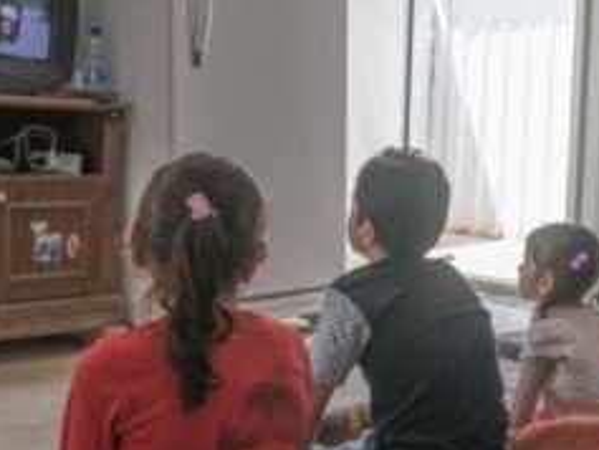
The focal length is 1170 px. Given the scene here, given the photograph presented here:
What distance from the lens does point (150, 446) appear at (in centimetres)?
132

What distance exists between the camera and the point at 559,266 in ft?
8.03

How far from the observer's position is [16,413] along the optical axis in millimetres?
3067

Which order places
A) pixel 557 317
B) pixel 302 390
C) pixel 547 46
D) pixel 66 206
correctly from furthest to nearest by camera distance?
pixel 547 46
pixel 66 206
pixel 557 317
pixel 302 390

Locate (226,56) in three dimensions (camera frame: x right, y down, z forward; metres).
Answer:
(-0.25, -0.58, 4.04)

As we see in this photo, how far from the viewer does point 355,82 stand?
17.6ft

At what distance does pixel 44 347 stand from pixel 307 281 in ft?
3.35

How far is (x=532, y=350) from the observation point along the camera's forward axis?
247 centimetres

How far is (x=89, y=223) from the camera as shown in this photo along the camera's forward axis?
3808 millimetres

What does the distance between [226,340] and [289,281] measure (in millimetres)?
2945

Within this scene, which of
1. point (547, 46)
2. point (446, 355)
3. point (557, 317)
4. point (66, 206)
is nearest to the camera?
point (446, 355)

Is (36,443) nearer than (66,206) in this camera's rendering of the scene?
Yes

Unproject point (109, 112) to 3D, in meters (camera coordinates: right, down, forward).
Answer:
(-0.62, -0.37, 3.82)

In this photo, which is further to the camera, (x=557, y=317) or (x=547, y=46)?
(x=547, y=46)

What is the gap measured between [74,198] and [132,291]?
0.38 metres

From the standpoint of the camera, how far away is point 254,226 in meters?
1.42

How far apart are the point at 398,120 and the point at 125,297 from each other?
6.94 feet

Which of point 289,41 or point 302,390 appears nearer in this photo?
point 302,390

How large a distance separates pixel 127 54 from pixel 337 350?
2266 millimetres

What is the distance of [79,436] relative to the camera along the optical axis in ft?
4.41

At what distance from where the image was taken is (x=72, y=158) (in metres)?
3.85

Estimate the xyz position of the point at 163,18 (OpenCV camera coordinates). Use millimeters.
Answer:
(-455, -685, 3911)

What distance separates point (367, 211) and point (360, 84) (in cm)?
342
